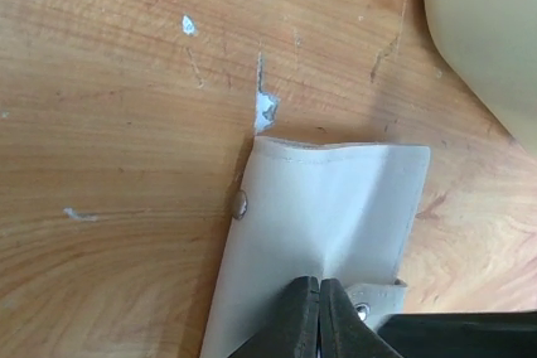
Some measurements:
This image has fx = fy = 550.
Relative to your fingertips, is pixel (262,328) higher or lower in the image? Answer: lower
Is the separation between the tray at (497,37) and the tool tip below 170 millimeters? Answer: yes
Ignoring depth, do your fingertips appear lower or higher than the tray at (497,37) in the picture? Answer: lower
